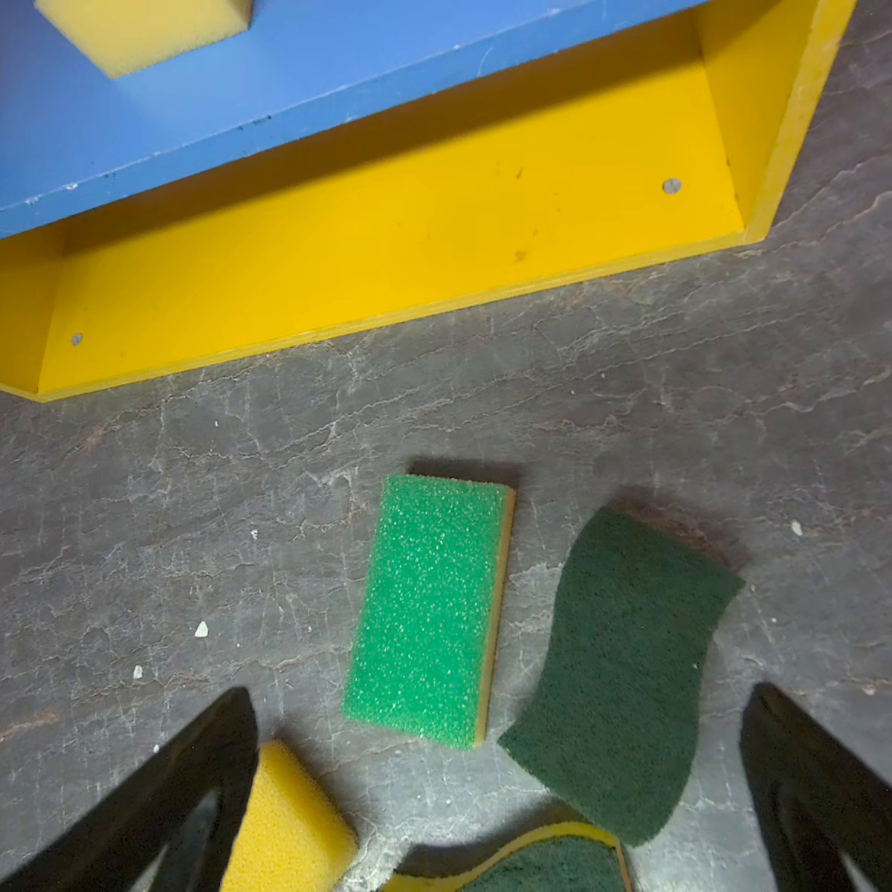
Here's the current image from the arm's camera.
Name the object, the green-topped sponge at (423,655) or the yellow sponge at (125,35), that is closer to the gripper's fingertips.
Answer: the green-topped sponge
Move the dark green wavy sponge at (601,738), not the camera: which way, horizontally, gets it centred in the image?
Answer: left
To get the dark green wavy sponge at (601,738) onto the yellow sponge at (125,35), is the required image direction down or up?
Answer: up
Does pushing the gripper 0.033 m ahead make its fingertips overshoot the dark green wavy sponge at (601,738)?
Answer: no
